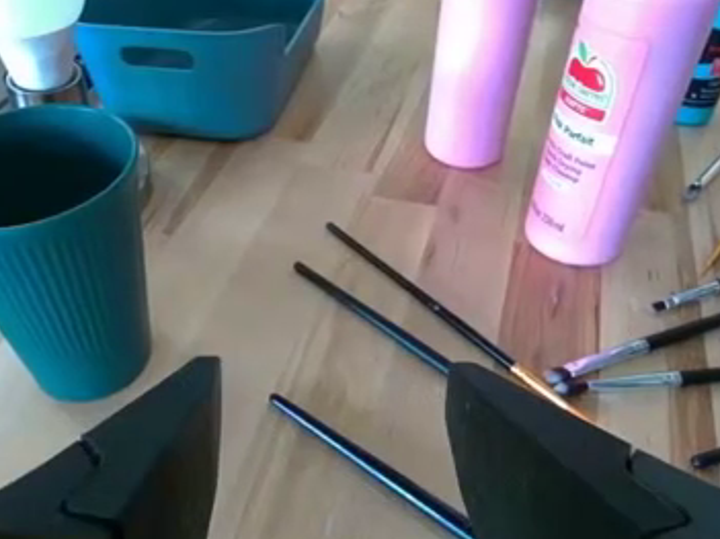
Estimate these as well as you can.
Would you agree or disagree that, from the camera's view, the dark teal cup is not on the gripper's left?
disagree
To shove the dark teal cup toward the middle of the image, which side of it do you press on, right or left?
left
